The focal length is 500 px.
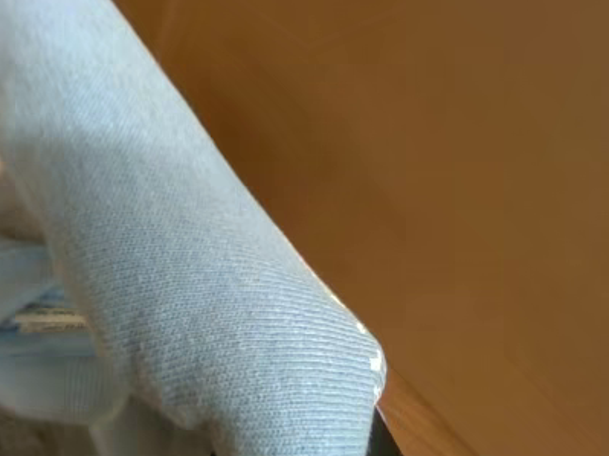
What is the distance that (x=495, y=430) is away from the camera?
48.7 centimetres

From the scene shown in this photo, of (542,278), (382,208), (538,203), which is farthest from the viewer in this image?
(382,208)

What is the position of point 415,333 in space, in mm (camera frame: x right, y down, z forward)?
(106, 100, 467)

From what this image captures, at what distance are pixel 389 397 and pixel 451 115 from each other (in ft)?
1.034

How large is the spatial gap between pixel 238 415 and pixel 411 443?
1.591ft

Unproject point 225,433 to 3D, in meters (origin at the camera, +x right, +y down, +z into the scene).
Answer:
(-0.012, 0.030, 0.072)

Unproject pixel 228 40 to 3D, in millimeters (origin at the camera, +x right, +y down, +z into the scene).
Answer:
(-59, -146, 391)

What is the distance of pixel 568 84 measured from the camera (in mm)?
267

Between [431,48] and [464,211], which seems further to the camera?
[464,211]

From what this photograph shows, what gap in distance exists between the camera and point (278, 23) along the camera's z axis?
1.159 feet

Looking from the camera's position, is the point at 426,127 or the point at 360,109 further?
the point at 360,109

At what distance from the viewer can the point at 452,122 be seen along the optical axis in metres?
0.320

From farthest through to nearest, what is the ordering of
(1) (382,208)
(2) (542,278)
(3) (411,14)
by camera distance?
1. (1) (382,208)
2. (2) (542,278)
3. (3) (411,14)

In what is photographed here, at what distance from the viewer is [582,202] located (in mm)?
300

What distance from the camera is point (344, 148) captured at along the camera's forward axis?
0.386m

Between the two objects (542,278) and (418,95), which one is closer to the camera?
(418,95)

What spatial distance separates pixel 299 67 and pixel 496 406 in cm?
35.5

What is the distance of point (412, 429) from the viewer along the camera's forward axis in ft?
1.672

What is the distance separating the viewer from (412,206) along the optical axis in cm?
38.0

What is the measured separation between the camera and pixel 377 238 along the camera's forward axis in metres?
0.422

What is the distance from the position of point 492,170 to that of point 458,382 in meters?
0.243

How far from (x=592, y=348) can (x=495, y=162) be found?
0.539 feet

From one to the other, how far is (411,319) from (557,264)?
157mm
